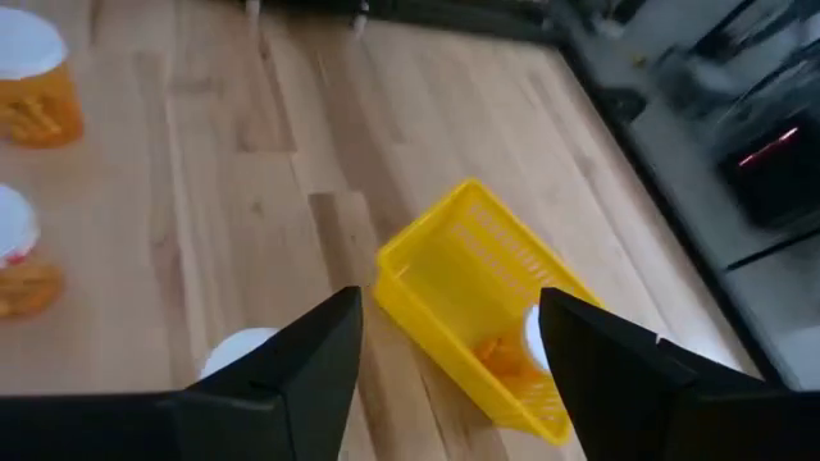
Would tapping the white cap seen at column 32, row 45 from the right move it closer to the middle of the image? no
Suppose the photo fades out column by column, beginning on the left. Is the white cap seen at column 32, row 45 gone before the middle of the picture? yes
